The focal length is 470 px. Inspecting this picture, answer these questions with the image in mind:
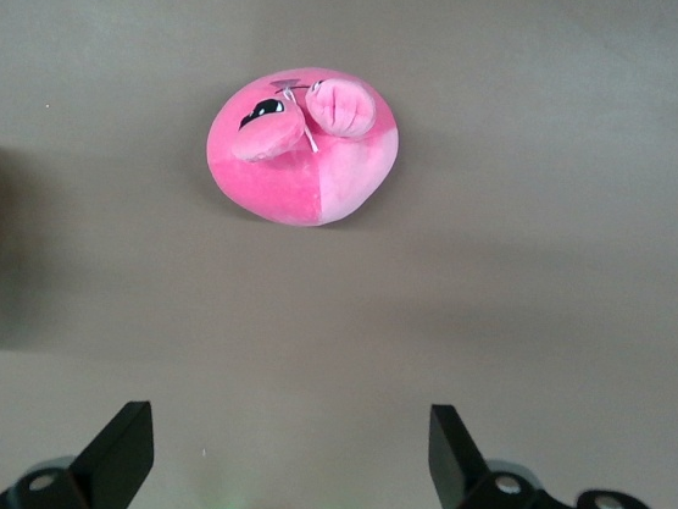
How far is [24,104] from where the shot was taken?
51.0 cm

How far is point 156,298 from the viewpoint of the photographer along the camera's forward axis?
57.8 centimetres

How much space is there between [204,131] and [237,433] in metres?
0.396

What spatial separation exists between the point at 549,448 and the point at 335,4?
24.84 inches

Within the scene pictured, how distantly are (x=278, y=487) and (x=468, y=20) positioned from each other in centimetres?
64.1

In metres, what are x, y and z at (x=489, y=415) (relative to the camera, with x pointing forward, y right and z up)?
(0.641, 0.202, -0.216)

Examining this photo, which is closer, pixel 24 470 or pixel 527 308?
pixel 527 308

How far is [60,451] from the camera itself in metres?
0.633

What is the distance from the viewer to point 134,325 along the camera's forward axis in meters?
0.587

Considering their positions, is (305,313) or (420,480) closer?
(305,313)

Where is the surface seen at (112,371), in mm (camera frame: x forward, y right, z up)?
(603, -293, -152)

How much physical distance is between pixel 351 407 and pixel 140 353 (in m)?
0.282

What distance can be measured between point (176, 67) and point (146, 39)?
41mm

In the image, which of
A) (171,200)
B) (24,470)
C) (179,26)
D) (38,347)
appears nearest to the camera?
(179,26)

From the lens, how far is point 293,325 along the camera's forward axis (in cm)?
59.4

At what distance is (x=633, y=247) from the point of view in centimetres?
58.2

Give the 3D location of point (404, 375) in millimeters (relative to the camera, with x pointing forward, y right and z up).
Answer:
(620, 85, -157)

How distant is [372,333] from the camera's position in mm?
601

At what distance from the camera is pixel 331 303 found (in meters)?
0.588

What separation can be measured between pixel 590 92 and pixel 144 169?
1.687 feet

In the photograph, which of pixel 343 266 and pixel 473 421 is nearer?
pixel 343 266

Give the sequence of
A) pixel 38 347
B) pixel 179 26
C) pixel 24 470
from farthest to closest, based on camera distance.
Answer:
pixel 24 470 → pixel 38 347 → pixel 179 26

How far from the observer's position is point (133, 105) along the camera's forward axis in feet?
1.690
